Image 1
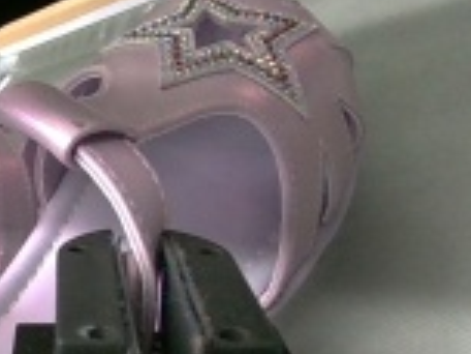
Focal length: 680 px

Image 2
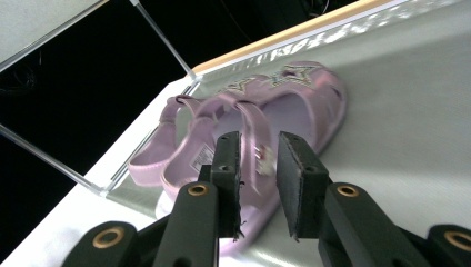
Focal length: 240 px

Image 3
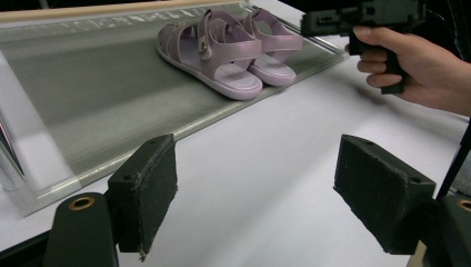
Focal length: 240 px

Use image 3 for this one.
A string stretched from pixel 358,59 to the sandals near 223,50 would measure 30.7 cm.
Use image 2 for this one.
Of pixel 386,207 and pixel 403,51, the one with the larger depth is pixel 403,51.
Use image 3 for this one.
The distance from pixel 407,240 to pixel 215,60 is 22.1 cm.
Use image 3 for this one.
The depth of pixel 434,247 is 6.4 cm.
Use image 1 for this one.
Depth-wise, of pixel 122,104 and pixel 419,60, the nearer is pixel 122,104.
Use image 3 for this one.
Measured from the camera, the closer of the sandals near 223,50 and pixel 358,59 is the sandals near 223,50.
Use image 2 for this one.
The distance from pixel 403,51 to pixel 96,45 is 117.4 cm.
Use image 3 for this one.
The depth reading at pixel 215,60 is 25.0 cm.
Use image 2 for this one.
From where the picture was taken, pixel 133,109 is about 116.5 cm away.
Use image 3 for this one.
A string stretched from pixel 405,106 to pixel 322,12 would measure 18.4 cm.
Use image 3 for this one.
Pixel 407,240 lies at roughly 7.3 cm from the camera.
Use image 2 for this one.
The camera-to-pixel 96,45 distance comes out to 104.7 cm.
